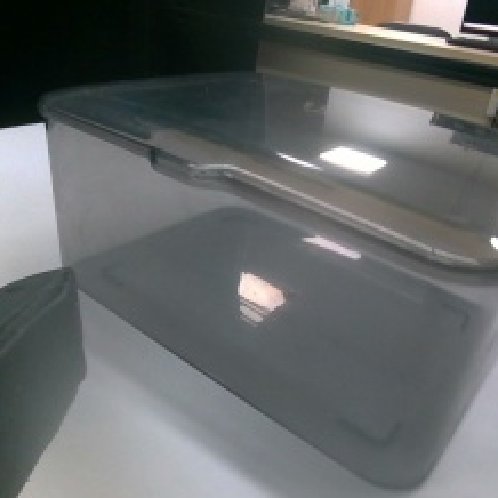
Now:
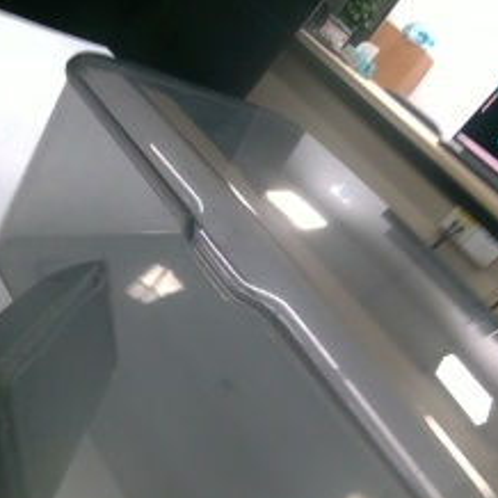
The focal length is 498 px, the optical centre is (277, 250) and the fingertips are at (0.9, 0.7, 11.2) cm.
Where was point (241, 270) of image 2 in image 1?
[193, 161]
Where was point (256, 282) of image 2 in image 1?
[208, 163]
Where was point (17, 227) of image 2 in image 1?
[71, 246]
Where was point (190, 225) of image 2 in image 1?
[153, 155]
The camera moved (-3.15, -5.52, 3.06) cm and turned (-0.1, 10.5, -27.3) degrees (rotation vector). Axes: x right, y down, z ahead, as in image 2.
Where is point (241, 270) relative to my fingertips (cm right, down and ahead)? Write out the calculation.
Same point in image 1: (193, 161)
Lens distortion: small
Without the rotation = (193, 161) rotated by (0.1, -10.5, 27.3) degrees = (152, 105)
Parallax in y = 105 - 270 = -165 px
Pixels from centre = 105 - 250 = -145 px
Depth = (focal length * move down - pixels from centre * move ahead) / parallax = (498 * (-5.52) - (-145) * 3.06) / (-165) = (-2748.96 - (-443.7)) / (-165) = -2305.26 / (-165) = 14.0 cm
Right of the camera = (x - centre x) * depth / focal length = (241 - 277) * 14.0 / 498 = -1.0 cm
Down from the camera = (y - centre y) * depth / focal length = (270 - 250) * 14.0 / 498 = 0.6 cm
From the fingertips = (right, down, depth) - fingertips = (-1.0, 0.6, 14.0) - (0.9, 0.7, 11.2) = (-1.9, -0.1, 2.8) cm
Between the fingers? no
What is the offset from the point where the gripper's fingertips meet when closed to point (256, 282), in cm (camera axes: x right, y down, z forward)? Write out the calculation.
Same point in image 1: (208, 163)
Lens distortion: small
Without the rotation = (208, 163) rotated by (0.1, -10.5, 27.3) degrees = (166, 115)
Parallax in y = 115 - 282 = -167 px
Pixels from centre = 115 - 250 = -135 px
Depth = (focal length * move down - pixels from centre * move ahead) / parallax = (498 * (-5.52) - (-135) * 3.06) / (-167) = (-2748.96 - (-413.1)) / (-167) = -2335.86 / (-167) = 14.0 cm
Right of the camera = (x - centre x) * depth / focal length = (256 - 277) * 14.0 / 498 = -0.6 cm
Down from the camera = (y - centre y) * depth / focal length = (282 - 250) * 14.0 / 498 = 0.9 cm
From the fingertips = (right, down, depth) - fingertips = (-0.6, 0.9, 14.0) - (0.9, 0.7, 11.2) = (-1.5, 0.2, 2.8) cm
Between the fingers? no
